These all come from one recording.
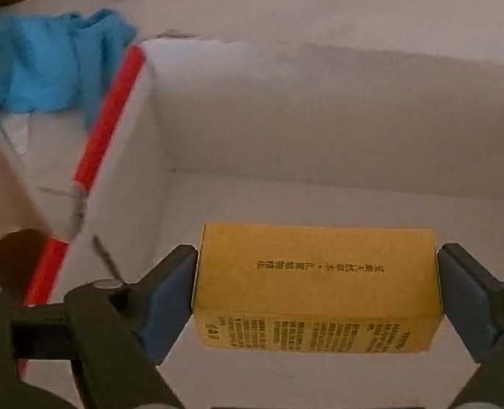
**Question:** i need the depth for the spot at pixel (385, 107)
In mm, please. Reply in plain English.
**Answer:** The spot at pixel (385, 107) sits about 282 millimetres away.

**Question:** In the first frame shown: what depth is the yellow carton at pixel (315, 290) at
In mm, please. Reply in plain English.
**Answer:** 140 millimetres.

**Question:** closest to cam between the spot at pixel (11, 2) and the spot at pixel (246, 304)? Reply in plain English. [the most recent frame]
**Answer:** The spot at pixel (246, 304) is the nearer one.

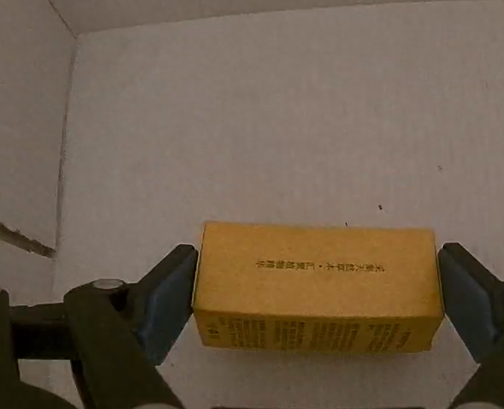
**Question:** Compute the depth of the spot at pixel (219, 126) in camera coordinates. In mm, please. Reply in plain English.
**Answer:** Looks like 208 millimetres.

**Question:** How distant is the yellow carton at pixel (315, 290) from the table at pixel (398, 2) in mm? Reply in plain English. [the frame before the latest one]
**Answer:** Best guess: 379 millimetres.

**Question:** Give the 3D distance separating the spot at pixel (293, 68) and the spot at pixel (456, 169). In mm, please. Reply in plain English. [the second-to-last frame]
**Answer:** I'd say 117 millimetres.

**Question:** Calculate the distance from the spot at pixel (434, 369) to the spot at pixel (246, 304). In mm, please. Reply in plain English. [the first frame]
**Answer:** About 179 millimetres.

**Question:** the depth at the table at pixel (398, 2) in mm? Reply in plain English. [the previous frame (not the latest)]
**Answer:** 445 millimetres or so.

